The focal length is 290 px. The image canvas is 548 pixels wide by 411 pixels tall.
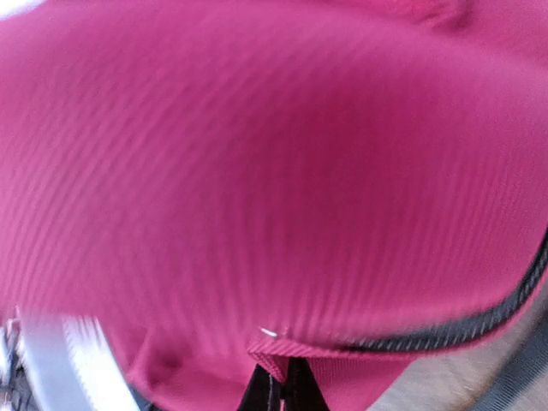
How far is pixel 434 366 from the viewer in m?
0.129

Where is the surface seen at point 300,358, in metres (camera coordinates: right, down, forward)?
(0.007, 0.048, 0.081)

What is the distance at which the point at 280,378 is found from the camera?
0.231 feet

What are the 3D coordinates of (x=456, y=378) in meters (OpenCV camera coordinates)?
(0.101, 0.098, 0.121)

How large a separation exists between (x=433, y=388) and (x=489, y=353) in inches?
1.48

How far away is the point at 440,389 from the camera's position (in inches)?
4.90

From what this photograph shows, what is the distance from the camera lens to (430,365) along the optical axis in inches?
5.12

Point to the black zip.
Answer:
(462, 330)

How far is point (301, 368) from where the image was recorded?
74 mm

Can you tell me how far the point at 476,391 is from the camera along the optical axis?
11.3cm

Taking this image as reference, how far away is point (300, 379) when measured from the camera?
2.71 inches

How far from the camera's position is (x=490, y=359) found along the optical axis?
11.4 cm
